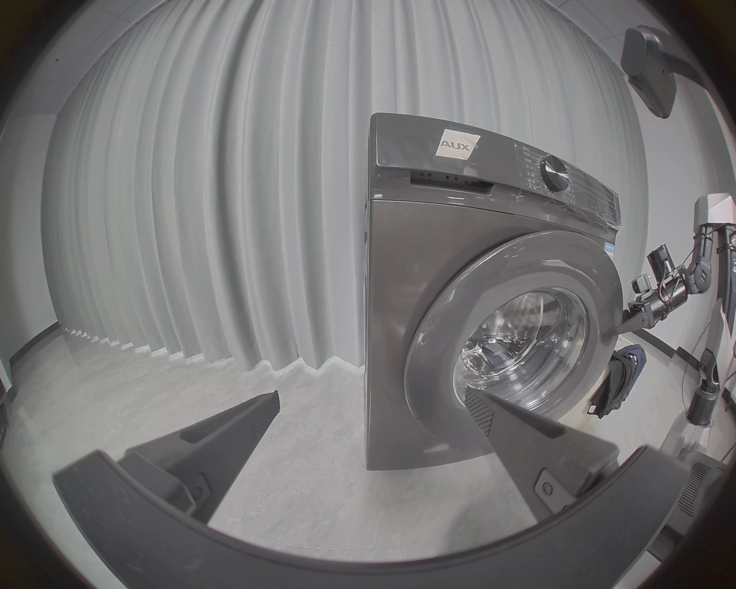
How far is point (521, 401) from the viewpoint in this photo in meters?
0.358

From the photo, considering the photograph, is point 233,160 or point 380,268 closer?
point 380,268

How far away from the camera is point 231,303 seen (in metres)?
0.779

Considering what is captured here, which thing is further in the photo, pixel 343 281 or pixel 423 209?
pixel 343 281

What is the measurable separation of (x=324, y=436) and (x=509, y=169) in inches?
33.58

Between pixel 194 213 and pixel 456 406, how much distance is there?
1.162 m

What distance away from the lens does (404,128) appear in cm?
20.6

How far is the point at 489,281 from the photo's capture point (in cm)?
24.9

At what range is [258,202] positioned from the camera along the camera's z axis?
27.07 inches

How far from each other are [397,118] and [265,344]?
996 millimetres

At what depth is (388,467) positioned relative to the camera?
1.519 ft

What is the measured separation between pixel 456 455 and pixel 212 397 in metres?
0.981

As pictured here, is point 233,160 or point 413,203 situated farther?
point 233,160

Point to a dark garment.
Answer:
(623,377)

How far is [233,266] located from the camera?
76.0 cm

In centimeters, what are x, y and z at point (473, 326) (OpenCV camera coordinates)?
(16.5, 5.1, 28.5)

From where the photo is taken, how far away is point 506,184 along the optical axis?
21.8 cm

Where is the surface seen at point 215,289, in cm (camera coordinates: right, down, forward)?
(-67.4, -2.0, 75.5)
